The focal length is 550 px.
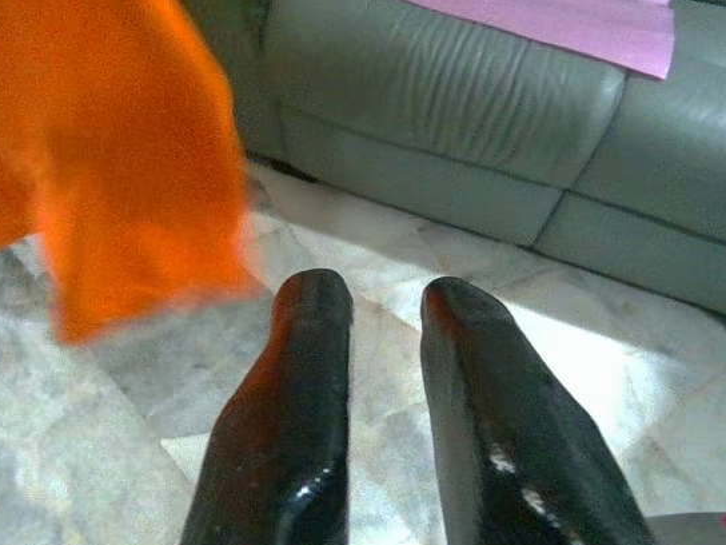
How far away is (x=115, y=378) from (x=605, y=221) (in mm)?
838

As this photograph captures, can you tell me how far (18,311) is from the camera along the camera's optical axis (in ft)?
2.87

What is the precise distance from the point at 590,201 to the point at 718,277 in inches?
10.93

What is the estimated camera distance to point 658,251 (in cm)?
95.1

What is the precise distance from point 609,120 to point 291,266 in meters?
0.56

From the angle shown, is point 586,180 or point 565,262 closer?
point 586,180

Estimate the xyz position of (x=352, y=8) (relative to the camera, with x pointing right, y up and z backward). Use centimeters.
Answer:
(-1.6, 40.0, -81.0)

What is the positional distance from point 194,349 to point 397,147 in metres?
0.47

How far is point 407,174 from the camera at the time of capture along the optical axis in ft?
3.16

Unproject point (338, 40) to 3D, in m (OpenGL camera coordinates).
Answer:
(-0.038, 0.355, -0.819)

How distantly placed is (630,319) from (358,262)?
0.51 metres

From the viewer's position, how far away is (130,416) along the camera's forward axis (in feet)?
2.59

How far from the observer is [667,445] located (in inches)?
34.22

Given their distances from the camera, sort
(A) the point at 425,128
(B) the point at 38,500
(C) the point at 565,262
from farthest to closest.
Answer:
(C) the point at 565,262 > (A) the point at 425,128 > (B) the point at 38,500

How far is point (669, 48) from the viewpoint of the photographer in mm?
845

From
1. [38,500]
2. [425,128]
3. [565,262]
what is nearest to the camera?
[38,500]

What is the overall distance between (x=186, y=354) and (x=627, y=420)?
719 millimetres

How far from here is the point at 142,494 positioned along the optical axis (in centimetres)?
72.8

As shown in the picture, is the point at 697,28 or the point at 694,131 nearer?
the point at 694,131

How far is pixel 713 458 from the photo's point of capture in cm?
87.0

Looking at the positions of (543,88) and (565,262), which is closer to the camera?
(543,88)

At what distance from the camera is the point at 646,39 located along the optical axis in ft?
2.80

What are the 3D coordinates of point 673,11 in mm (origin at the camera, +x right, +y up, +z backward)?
(565, 476, -988)
